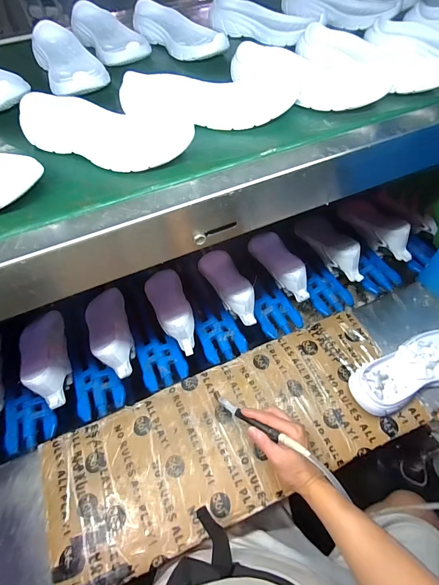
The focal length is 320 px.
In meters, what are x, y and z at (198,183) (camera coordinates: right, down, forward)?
(-0.025, -0.128, 0.374)

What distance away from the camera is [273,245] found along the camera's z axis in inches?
31.22

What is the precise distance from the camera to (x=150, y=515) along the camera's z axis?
0.51 m

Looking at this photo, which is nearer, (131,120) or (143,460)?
(131,120)

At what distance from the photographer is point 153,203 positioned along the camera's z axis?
1.184ft

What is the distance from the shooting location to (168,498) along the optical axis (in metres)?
0.52

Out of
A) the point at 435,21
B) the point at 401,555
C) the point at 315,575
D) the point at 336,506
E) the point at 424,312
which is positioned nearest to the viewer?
the point at 401,555

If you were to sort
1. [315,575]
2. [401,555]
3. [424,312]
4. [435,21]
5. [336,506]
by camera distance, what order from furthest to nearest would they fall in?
[424,312] > [435,21] > [315,575] > [336,506] > [401,555]

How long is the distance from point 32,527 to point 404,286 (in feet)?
2.82

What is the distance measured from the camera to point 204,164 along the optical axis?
0.40 m

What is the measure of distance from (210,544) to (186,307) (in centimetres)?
40.5

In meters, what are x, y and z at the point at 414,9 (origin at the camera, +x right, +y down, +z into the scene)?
(0.345, -0.501, 0.562)

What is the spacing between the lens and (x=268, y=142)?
416 millimetres

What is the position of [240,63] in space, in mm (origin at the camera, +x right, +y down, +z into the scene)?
(33, -360, 500)

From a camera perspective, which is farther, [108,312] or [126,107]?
[108,312]

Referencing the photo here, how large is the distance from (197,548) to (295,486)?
6.95 inches

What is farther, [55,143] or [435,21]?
[435,21]

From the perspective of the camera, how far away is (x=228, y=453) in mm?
549

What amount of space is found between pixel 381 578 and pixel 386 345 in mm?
394

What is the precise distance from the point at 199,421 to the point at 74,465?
0.23 meters

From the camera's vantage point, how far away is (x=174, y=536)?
19.32 inches

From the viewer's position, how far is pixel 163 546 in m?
0.49

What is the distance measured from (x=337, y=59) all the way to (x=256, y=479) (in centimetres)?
69.3
